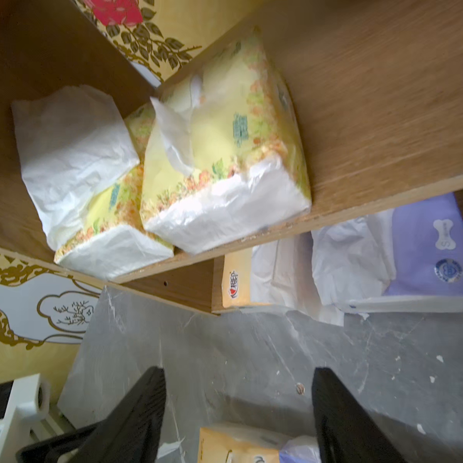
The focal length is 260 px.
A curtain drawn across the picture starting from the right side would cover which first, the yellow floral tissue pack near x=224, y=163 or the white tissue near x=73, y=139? the yellow floral tissue pack
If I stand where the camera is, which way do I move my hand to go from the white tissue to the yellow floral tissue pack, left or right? right
